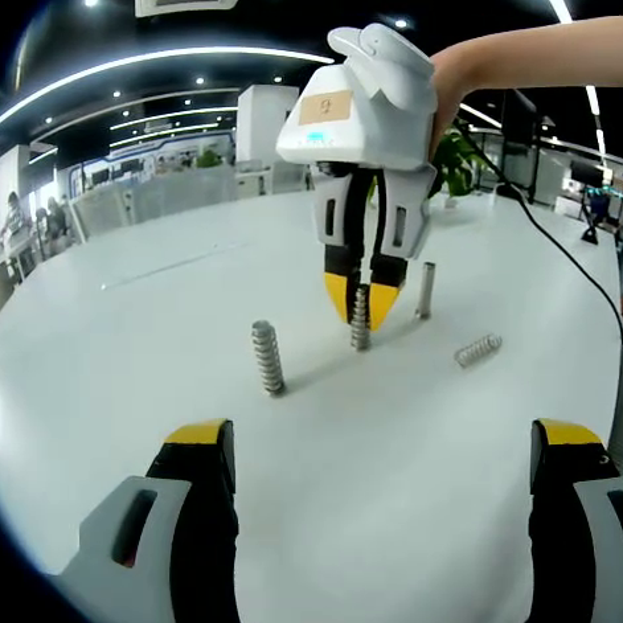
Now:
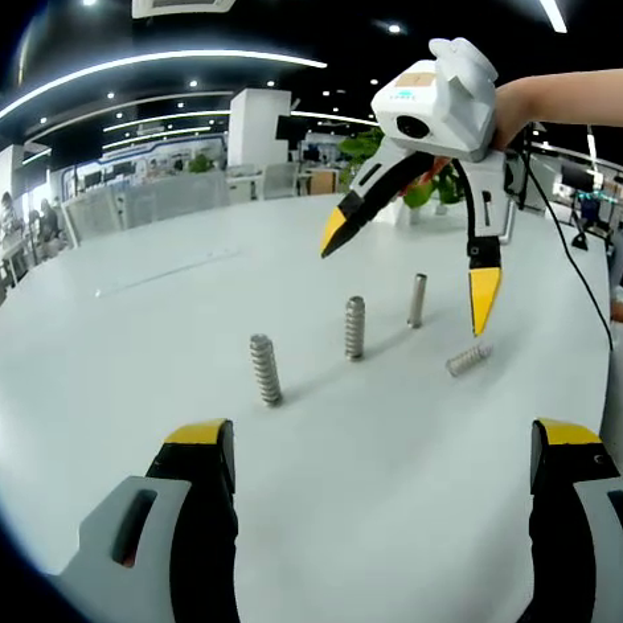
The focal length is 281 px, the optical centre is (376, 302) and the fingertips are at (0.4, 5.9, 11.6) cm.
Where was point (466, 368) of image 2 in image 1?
[476, 358]
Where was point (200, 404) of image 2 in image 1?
[201, 393]
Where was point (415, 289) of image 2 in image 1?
[424, 278]
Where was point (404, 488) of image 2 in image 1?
[407, 484]
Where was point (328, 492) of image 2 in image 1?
[330, 486]
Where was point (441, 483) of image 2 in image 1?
[445, 479]
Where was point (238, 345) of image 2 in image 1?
[242, 335]
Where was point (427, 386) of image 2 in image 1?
[433, 378]
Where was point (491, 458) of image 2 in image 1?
[498, 454]
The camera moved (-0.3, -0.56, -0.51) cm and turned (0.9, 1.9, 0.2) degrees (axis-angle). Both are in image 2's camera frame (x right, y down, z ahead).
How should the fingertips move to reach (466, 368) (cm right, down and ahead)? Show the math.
Match in image 1: (476, 358)
Lens distortion: small
Corrected for the turn = (476, 358) rotated by (-0.9, -1.9, -0.2) degrees = (466, 362)
Shift in y = 362 - 368 = -6 px, too small to triangulate
Depth ≈ 23.8 cm
Right of the camera ≈ 8.1 cm
Down from the camera ≈ 5.9 cm
From the fingertips = (right, down, depth) - fingertips = (8.1, 5.9, 23.8) - (0.4, 5.9, 11.6) = (7.7, 0.0, 12.2) cm
Between the fingers? no
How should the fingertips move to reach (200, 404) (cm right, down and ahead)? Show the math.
Match in image 1: (201, 393)
Lens distortion: too large to triangulate
Depth ≈ 17.6 cm
Right of the camera ≈ -13.6 cm
Down from the camera ≈ 7.9 cm
From the fingertips = (right, down, depth) - fingertips = (-13.6, 7.9, 17.6) - (0.4, 5.9, 11.6) = (-14.0, 2.0, 6.0) cm
Between the fingers? no
